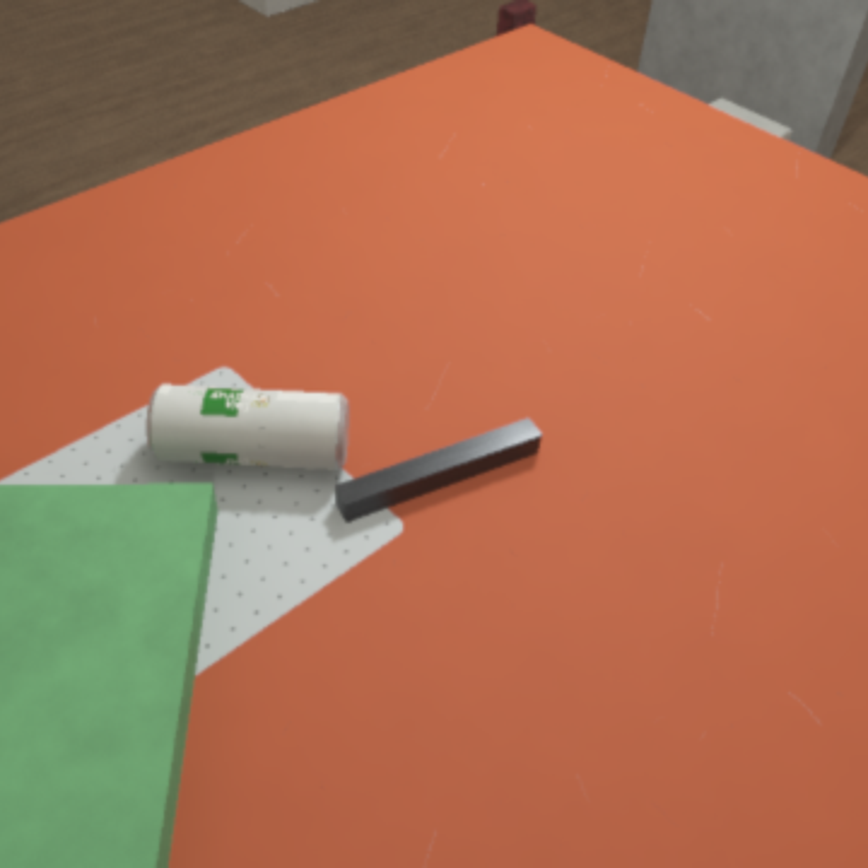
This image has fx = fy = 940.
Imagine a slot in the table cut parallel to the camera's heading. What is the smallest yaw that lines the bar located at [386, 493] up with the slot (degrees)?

60 degrees

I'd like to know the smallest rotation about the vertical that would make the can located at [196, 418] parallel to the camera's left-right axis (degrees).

2 degrees

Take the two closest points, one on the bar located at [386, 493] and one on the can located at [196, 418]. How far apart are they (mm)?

16 mm

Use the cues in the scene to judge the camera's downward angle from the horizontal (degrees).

46 degrees

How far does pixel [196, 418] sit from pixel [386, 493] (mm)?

138 mm

